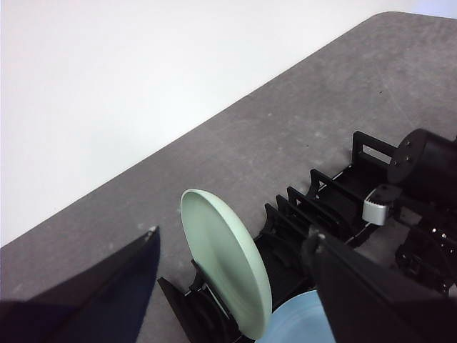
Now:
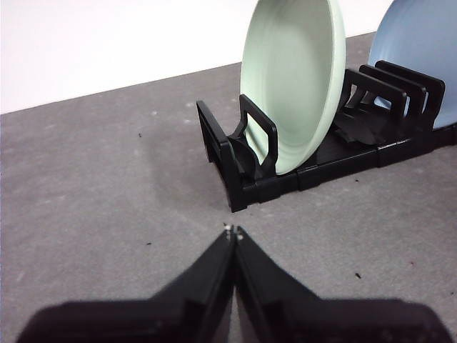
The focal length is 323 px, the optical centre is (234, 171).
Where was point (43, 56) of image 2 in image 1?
out of view
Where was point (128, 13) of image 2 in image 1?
[52, 150]
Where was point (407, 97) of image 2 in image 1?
hidden
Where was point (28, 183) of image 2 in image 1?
out of view
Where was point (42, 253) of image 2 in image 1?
out of view
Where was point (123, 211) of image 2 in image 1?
out of view
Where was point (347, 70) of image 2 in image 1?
[266, 205]
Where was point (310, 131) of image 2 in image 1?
[255, 307]
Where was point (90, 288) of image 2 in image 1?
out of view
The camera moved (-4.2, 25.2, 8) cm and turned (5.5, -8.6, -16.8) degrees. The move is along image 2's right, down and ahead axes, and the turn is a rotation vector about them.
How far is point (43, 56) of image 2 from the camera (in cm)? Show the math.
Same point in image 1: out of view, so can't triangulate
Depth by eye: about 65.8 cm
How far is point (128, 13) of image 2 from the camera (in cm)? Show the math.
Same point in image 1: (52, 150)
Lens distortion: small
With the camera's turn undone = (52, 150) rotated by (-5.5, 8.6, 16.8) degrees = (120, 140)
Parallax in y = 140 - 13 = 127 px
Pixels from centre = 140 - 171 = -31 px
Depth = (focal length * move down - pixels from centre * move ahead) / parallax = (323 * 25.2 - (-31) * 8) / 127 = (8139.6 - (-248)) / 127 = 8387.6 / 127 = 66.0 cm
